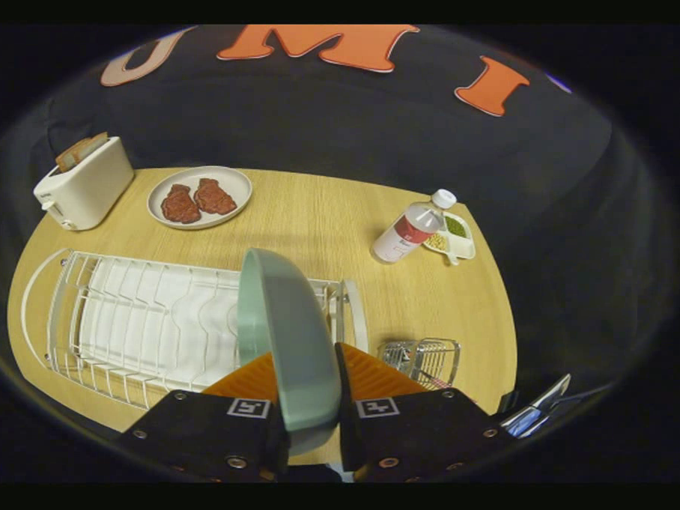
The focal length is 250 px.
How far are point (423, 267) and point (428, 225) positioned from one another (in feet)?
0.49

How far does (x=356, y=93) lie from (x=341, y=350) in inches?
18.81

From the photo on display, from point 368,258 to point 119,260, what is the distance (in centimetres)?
42.1

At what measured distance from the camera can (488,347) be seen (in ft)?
1.28

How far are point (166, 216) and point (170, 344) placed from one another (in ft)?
0.80

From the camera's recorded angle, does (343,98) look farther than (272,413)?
Yes

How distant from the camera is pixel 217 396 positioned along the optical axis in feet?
0.22

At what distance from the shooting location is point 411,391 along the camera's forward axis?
0.278ft

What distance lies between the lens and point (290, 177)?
1.595ft

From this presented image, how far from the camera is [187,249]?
0.33 meters

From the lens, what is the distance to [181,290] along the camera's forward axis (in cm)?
28.6

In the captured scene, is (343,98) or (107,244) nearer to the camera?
(107,244)

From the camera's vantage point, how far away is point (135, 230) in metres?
0.32

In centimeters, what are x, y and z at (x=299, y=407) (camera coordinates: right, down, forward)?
(-1.3, 6.4, 7.3)

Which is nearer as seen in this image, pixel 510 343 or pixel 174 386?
pixel 174 386

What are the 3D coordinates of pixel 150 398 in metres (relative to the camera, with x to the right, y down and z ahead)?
(-0.236, 0.213, 0.190)

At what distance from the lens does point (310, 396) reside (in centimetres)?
7.7
